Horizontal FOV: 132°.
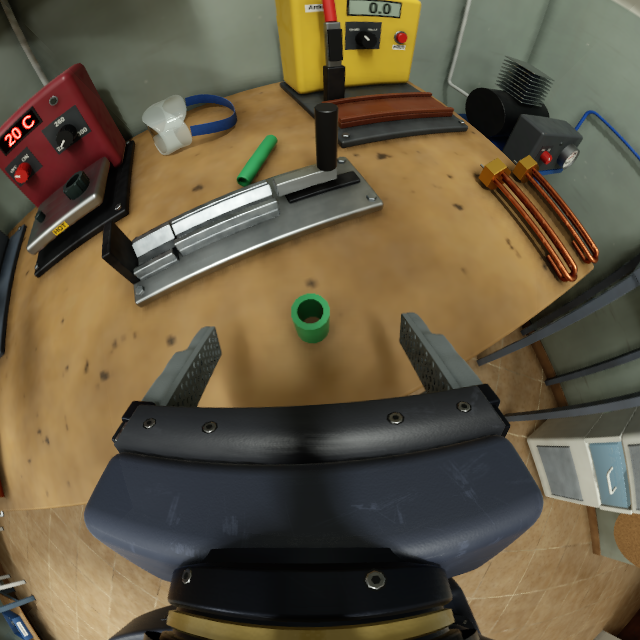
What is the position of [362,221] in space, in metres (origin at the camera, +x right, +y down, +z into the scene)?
(0.048, -0.110, 0.295)

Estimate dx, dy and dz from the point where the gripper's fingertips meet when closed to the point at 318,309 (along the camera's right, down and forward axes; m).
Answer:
(0.006, -0.017, 0.072)

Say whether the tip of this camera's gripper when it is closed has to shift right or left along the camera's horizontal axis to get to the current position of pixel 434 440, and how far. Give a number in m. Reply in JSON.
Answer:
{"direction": "right", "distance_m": 0.035}

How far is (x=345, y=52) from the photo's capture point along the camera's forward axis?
1.052 ft

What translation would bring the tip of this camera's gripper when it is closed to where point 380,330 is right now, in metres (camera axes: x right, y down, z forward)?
(0.063, 0.001, 0.088)

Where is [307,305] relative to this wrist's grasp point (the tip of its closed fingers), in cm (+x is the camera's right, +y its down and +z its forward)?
(-0.3, -2.1, 6.7)

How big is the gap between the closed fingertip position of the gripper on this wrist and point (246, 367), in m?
0.104

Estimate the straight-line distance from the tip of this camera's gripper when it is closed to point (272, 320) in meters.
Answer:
0.101

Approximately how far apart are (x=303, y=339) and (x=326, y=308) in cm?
4.3

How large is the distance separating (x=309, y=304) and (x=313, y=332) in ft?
0.086

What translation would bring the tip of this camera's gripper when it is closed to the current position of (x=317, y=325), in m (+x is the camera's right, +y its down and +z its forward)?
(0.005, -0.004, 0.048)

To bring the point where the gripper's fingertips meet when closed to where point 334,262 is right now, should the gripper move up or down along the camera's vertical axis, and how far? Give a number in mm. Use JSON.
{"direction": "up", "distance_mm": 67}

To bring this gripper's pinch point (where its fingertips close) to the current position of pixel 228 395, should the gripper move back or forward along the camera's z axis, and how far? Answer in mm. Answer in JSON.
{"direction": "forward", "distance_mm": 70}

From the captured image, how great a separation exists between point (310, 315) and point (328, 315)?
0.139 feet

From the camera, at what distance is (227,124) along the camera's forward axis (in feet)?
1.168

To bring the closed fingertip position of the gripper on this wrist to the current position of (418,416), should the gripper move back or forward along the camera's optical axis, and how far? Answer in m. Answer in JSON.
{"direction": "back", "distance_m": 0.096}

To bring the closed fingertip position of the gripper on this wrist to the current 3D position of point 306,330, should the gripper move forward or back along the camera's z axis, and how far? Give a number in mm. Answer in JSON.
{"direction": "forward", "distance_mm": 49}

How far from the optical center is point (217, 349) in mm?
159

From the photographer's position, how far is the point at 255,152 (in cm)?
31.9

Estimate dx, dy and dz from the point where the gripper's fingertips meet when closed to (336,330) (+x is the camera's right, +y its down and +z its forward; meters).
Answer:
(0.022, 0.001, 0.089)
